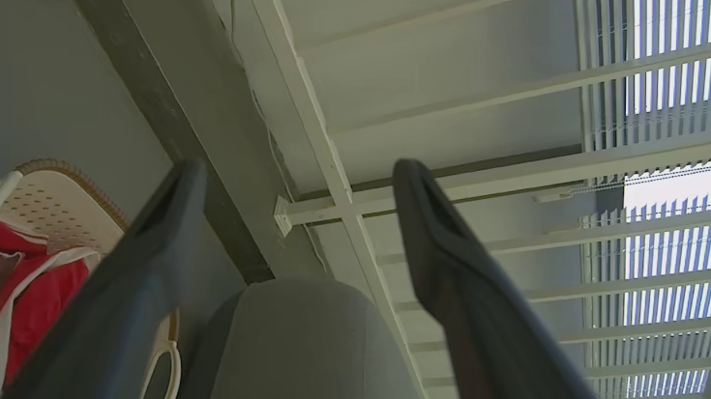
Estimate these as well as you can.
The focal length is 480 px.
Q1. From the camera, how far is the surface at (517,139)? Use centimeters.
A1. 124.2 cm

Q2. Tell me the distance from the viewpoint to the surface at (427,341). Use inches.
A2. 57.0 in

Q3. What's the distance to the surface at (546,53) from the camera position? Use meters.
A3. 1.065 m

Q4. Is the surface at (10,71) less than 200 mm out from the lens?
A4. no

